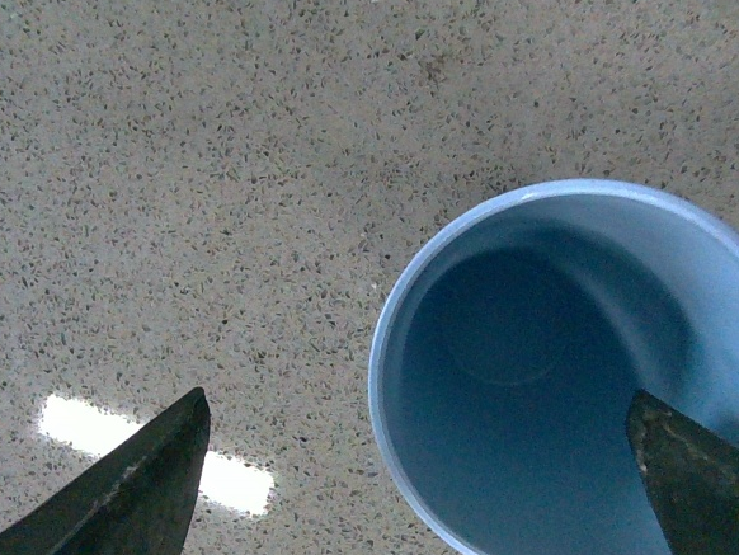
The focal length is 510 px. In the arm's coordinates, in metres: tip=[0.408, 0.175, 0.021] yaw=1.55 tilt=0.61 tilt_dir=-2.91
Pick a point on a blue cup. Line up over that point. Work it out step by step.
Blue cup: at (574, 294)
Where the gripper would land: (411, 407)
Gap right in the picture ≈ 0.054 m
Gap up in the picture ≈ 0.031 m
Picture right, in the arm's axes = (cos(yaw), sin(yaw)) = (cos(1.55), sin(1.55)) = (0.021, 1.000)
Picture up, in the arm's axes = (-sin(yaw), cos(yaw)) = (-1.000, 0.021)
Move = gap right · picture right + gap up · picture up = 0.054 · (0.021, 1.000) + 0.031 · (-1.000, 0.021) = (-0.030, 0.055) m
New position = tip + move = (0.408, 0.175) + (-0.030, 0.055) = (0.378, 0.230) m
Distance to move = √((-0.030)² + 0.055²) = 0.063 m
Already lined up (within 0.02 m)? 0.063 ≥ 0.02, so no
